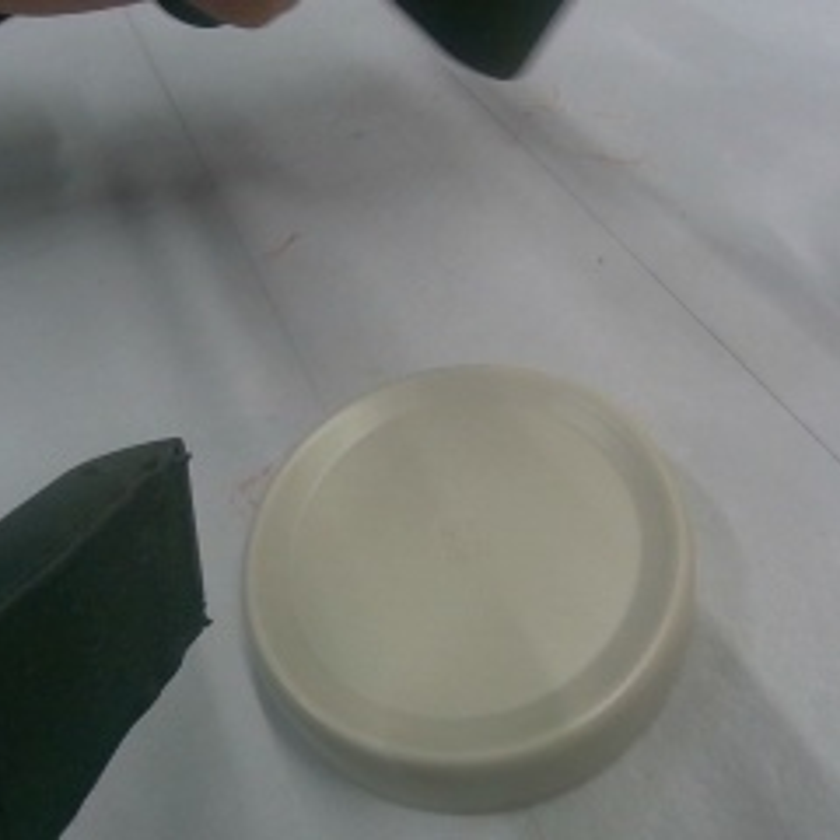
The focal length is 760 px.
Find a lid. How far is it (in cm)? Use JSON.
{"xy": [575, 631], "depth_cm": 12.6}
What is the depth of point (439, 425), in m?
0.154
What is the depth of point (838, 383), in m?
0.176
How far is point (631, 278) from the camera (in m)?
0.203
